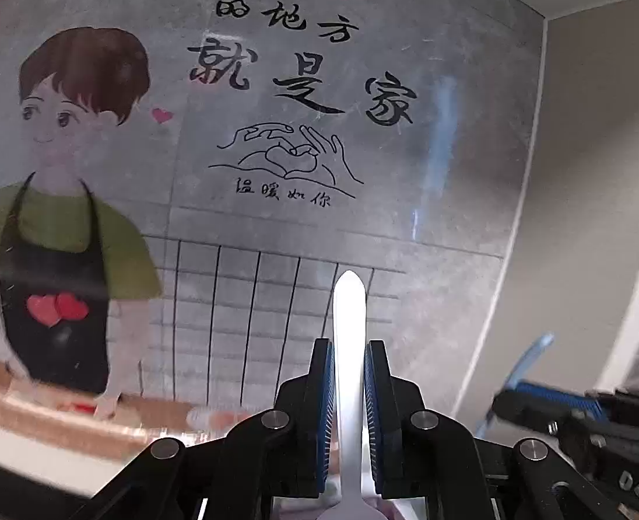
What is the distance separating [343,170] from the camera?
0.348 meters

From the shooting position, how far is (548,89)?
35.5 cm

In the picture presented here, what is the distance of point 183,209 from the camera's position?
327 millimetres

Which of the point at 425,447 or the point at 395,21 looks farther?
the point at 395,21

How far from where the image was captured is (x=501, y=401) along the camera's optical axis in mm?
155

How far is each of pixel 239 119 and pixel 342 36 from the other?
13.3cm

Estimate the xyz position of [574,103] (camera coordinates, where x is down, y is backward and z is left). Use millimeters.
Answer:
(-186, -314, -297)

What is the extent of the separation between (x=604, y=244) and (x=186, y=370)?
46.6cm

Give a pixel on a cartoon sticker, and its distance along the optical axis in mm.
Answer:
[72,210], 300 mm

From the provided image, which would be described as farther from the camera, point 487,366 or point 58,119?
point 487,366

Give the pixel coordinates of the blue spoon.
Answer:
(529, 356)

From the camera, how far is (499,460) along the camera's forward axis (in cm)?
6.3

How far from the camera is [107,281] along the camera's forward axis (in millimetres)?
328

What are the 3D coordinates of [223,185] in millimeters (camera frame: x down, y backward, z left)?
(-70, -329, 92)

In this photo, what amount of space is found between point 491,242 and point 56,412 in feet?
2.005

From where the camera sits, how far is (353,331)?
11.4cm

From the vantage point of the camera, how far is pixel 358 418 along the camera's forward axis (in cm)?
12.0

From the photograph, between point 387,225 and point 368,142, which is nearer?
point 368,142

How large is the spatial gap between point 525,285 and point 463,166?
16.4 cm
